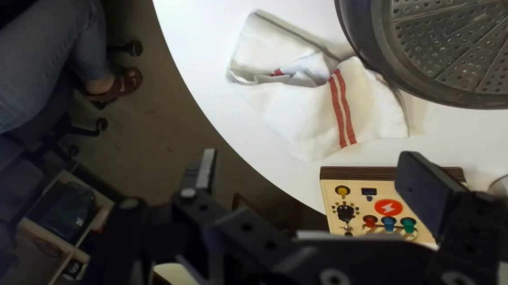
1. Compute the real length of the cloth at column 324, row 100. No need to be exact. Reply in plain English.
About 10 in.
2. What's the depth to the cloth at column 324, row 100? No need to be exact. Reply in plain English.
Maybe 15 in.
